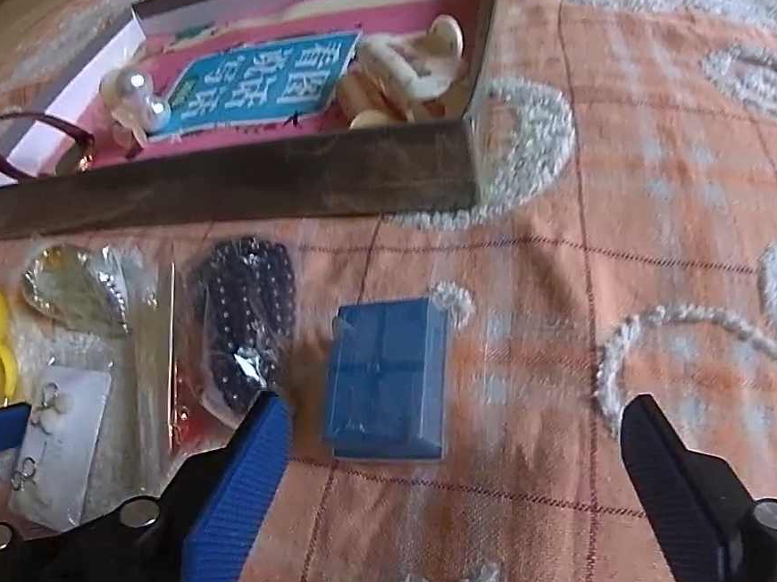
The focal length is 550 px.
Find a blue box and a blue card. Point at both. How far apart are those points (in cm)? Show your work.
Blue box: pixel (383, 408), depth ~ 13.5 cm
Blue card: pixel (284, 78), depth ~ 27.7 cm
Difference in the image plane ~ 15.7 cm
Depth difference = 27.7 - 13.5 = 14.2 cm
Straight-line distance = sqrt(difference in the image plane**2 + depth difference**2) = sqrt(15.7**2 + 14.2**2) = 21.2 cm
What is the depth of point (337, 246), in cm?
20.0
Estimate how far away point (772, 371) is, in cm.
13.8
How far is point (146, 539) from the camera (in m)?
0.065
